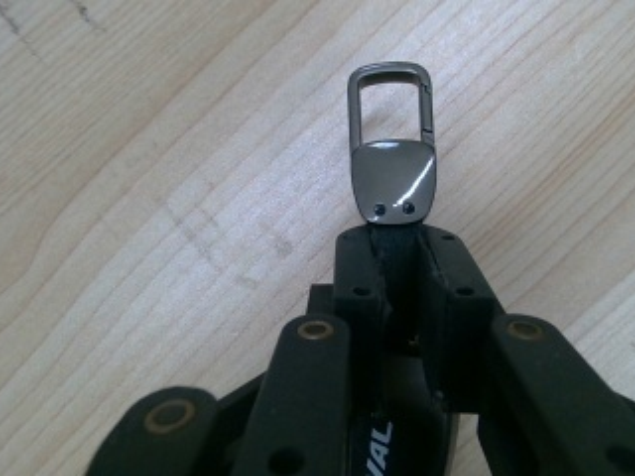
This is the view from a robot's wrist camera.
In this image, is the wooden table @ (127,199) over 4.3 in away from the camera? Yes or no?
yes

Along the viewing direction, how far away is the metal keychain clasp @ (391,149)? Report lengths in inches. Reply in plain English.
From the viewpoint of this photo, the metal keychain clasp @ (391,149) is 3.6 in away.

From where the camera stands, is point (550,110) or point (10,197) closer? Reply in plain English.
Of point (550,110) and point (10,197), the one in front from the camera's view is point (550,110).

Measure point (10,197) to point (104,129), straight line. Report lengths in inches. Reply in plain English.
As the crow flies, point (10,197) to point (104,129) is 1.5 in.

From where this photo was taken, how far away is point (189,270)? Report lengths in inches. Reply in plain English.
In camera coordinates, point (189,270) has a depth of 5.6 in.

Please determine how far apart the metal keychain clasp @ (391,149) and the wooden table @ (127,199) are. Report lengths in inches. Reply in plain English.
The estimated distance from the wooden table @ (127,199) to the metal keychain clasp @ (391,149) is 3.7 in.

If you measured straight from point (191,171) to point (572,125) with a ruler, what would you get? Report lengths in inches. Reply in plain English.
Measured point to point, point (191,171) and point (572,125) are 4.8 in apart.

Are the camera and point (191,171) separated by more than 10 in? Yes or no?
no

